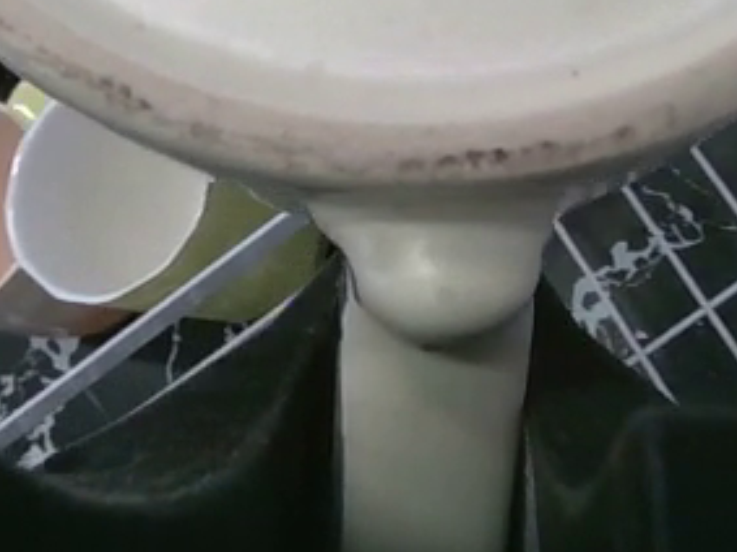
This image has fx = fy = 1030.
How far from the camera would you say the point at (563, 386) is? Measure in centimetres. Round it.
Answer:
In camera coordinates, the point at (563, 386) has a depth of 9cm.
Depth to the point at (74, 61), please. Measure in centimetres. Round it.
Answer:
The point at (74, 61) appears at a camera distance of 8cm.
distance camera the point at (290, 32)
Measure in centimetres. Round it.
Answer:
The point at (290, 32) sits 8cm from the camera.
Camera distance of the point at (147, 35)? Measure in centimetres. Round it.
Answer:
Along the camera's viewing axis, the point at (147, 35) is 8cm out.
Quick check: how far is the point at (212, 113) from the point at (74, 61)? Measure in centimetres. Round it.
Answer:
The vector from the point at (212, 113) to the point at (74, 61) has a length of 1cm.
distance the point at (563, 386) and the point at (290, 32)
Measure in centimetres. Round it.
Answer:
The point at (290, 32) lies at a distance from the point at (563, 386) of about 4cm.
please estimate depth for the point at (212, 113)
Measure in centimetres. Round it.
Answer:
The distance from the camera to the point at (212, 113) comes out to 8cm.
